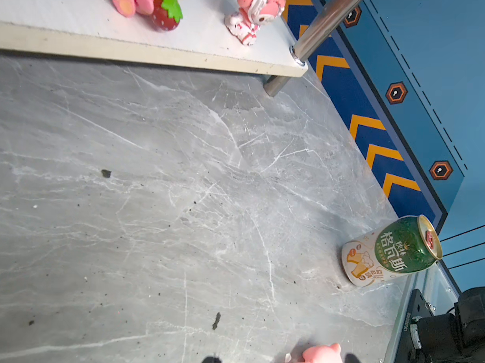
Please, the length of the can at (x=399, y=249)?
12.2 centimetres
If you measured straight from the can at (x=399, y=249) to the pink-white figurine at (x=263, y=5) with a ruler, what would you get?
28.1 centimetres
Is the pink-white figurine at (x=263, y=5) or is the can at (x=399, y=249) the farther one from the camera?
The can
